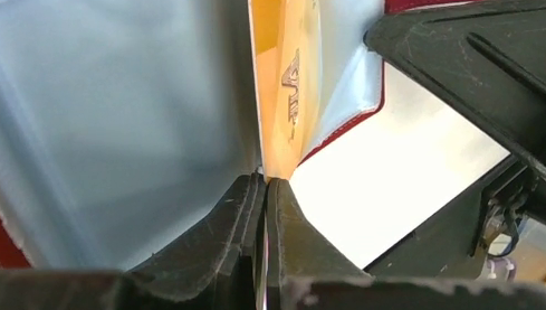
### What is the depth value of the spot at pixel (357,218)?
0.256 m

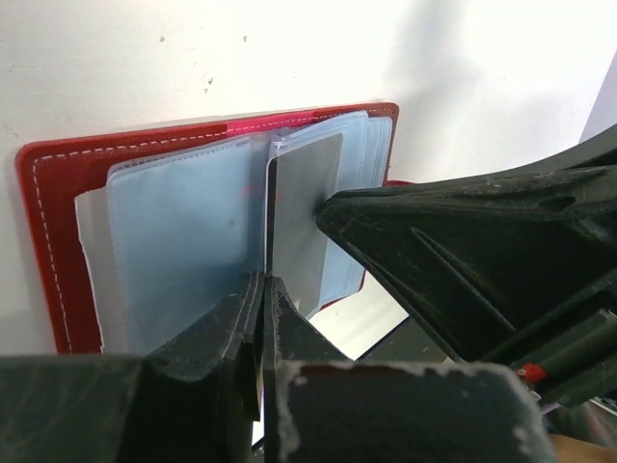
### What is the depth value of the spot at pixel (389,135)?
0.204 m

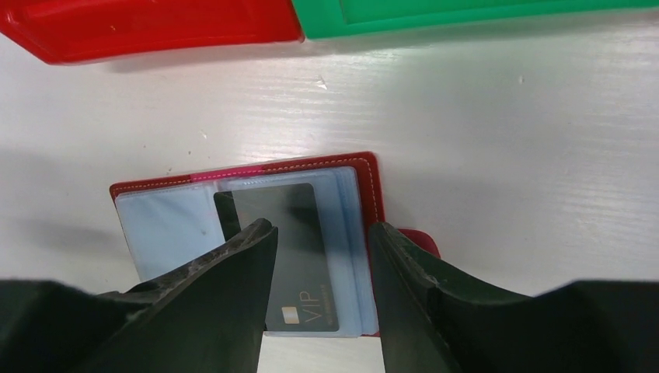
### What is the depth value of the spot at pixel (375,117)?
0.156 m

